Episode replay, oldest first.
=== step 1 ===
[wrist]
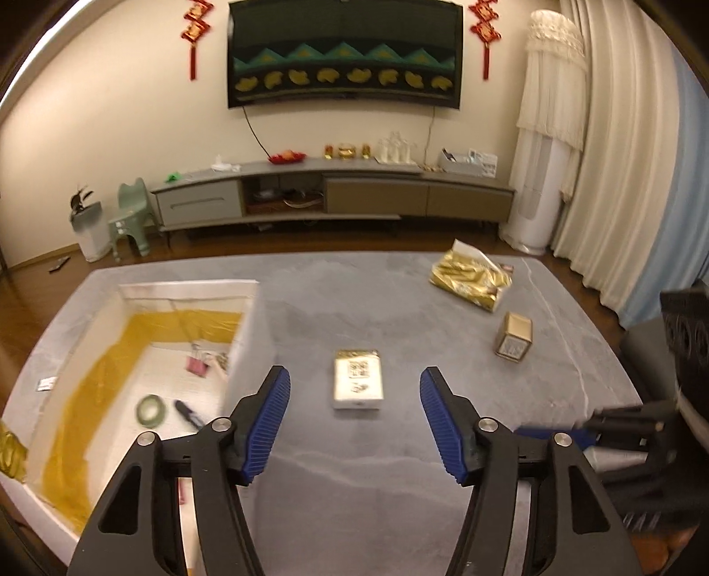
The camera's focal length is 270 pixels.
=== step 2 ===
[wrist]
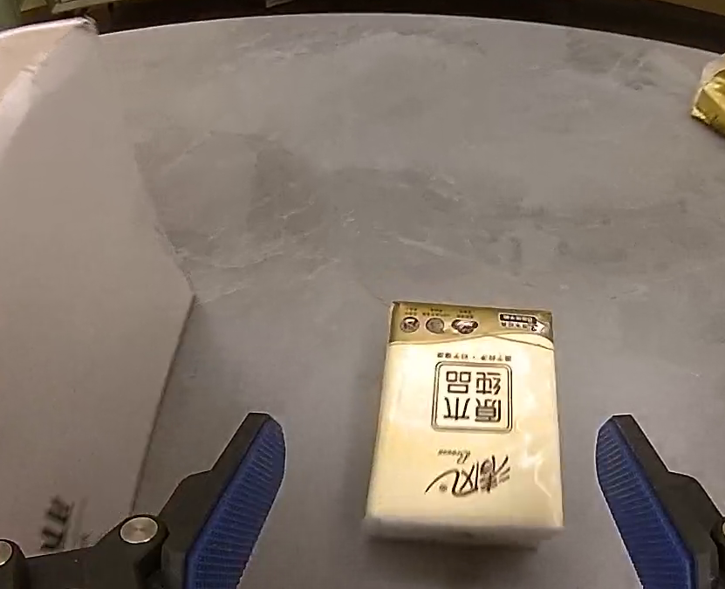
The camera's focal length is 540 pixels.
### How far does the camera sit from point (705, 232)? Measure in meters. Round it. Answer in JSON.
{"answer_m": 0.2}

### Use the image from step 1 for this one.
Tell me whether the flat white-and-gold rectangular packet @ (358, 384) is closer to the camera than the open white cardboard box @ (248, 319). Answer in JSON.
{"answer": false}

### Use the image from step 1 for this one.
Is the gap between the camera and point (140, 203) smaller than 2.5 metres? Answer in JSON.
{"answer": true}

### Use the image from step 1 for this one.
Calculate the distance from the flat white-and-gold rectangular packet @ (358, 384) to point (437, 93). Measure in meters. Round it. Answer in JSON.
{"answer_m": 1.7}

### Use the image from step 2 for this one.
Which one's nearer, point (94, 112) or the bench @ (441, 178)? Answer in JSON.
{"answer": "point (94, 112)"}

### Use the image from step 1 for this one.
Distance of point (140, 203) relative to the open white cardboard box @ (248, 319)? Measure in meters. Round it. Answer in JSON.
{"answer_m": 2.0}

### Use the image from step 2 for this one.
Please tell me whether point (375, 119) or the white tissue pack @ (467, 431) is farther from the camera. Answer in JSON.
{"answer": "point (375, 119)"}

